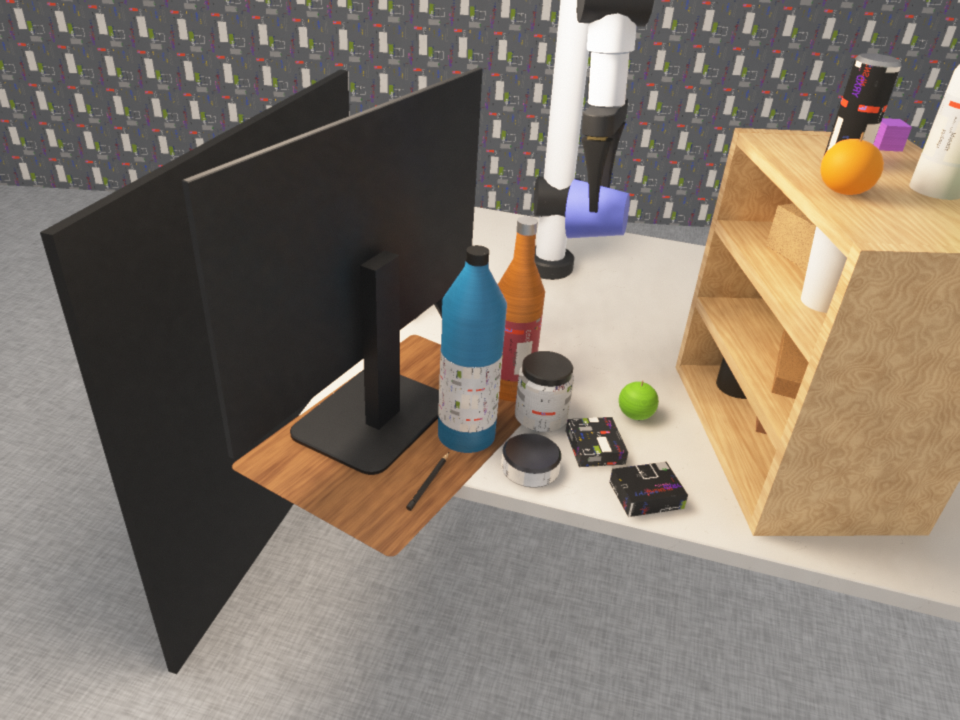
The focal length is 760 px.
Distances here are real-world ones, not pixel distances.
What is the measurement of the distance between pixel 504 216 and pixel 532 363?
0.78 meters

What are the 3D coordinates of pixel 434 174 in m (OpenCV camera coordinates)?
(-0.065, -0.267, 1.100)

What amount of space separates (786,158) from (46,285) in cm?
273.2

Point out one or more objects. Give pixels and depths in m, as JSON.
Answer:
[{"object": "bottle", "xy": [521, 307], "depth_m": 1.143}, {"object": "cup", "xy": [600, 220], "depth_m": 1.083}]

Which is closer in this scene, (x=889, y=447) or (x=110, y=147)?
(x=889, y=447)

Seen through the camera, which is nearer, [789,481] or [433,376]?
[789,481]

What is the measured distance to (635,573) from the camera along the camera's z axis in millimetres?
1888

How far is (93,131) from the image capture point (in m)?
3.42

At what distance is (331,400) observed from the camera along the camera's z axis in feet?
3.94

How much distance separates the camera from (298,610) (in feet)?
5.72

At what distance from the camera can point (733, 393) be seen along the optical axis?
4.119 feet

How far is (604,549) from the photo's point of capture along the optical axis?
1.95 meters

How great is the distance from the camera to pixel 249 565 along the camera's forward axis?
5.995 feet

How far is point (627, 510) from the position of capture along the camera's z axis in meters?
1.04

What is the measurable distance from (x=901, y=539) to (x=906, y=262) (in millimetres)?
441

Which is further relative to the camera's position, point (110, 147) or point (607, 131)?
point (110, 147)

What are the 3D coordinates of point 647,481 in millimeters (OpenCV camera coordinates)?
(233, 169, 1065)

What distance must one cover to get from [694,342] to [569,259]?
0.39 metres
